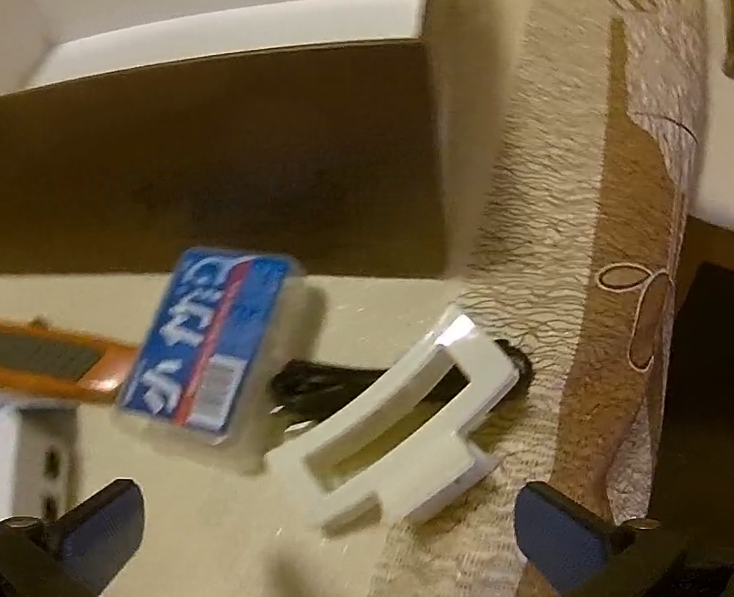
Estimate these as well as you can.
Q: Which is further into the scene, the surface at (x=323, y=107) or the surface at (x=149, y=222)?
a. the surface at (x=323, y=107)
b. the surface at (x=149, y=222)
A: b
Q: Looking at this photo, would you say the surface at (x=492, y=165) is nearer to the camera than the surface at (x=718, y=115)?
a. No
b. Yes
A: b
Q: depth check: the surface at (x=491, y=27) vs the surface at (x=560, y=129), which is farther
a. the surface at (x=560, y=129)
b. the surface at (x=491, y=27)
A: b
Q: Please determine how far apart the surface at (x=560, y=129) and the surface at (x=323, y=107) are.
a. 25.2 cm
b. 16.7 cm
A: b
